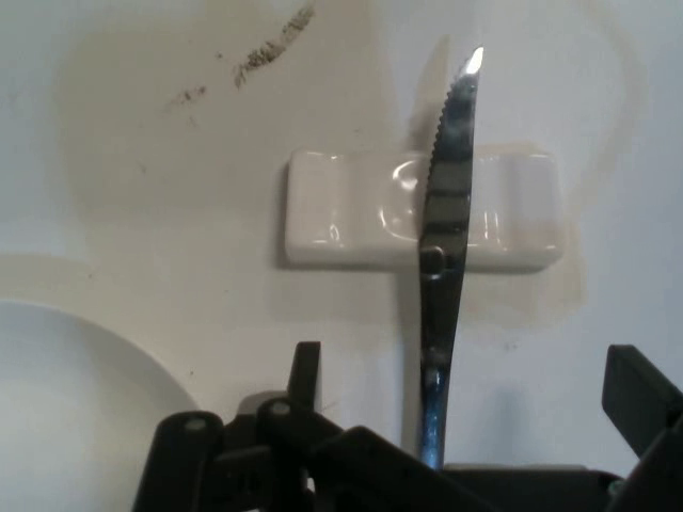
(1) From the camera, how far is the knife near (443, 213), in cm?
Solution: It's roughly 22.3 cm from the lens.
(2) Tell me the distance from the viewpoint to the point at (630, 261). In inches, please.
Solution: The point at (630, 261) sits about 9.5 in away.
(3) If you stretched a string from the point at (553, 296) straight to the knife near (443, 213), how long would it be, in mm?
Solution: Straight line: 53 mm.
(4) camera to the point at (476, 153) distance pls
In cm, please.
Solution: The point at (476, 153) sits about 23.6 cm away.
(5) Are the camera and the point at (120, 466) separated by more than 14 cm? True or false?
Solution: true
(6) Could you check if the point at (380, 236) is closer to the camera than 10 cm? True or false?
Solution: false
